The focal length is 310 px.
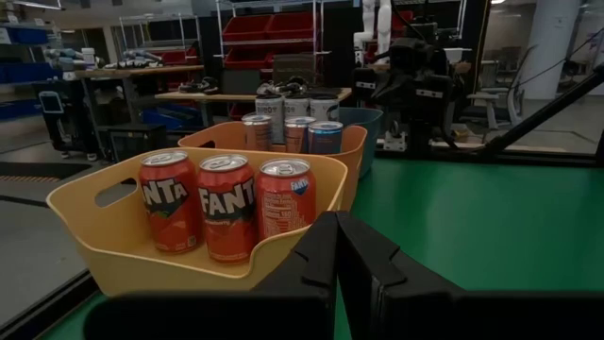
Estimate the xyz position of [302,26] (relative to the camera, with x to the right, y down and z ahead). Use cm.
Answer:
(-1.9, -168.1, 351.1)

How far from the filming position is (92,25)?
4875 mm

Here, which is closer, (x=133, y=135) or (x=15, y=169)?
(x=133, y=135)

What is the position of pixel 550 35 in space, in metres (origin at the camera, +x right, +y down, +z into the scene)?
(2.927, -1.629, 3.589)

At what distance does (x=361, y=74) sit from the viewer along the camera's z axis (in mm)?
615

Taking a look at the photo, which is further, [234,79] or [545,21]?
[545,21]

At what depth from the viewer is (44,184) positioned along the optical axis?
281.1 centimetres

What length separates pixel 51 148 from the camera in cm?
394.2

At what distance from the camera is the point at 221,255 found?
0.361m

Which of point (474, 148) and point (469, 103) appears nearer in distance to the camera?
point (474, 148)

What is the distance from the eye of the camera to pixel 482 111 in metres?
2.863

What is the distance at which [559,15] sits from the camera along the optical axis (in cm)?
353.5

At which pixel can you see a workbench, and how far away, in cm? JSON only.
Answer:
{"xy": [203, 97], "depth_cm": 274.3}

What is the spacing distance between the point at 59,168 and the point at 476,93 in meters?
4.460

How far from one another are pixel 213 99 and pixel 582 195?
2595 mm

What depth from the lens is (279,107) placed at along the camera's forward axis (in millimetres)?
593

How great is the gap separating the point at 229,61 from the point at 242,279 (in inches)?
152.64

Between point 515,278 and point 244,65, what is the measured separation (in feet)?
12.065
